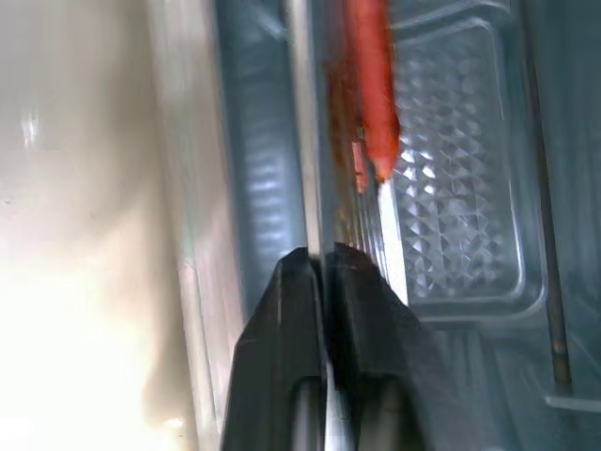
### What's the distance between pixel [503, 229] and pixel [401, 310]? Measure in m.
0.211

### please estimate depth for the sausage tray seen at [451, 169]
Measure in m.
0.248

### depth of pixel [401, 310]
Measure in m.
0.068

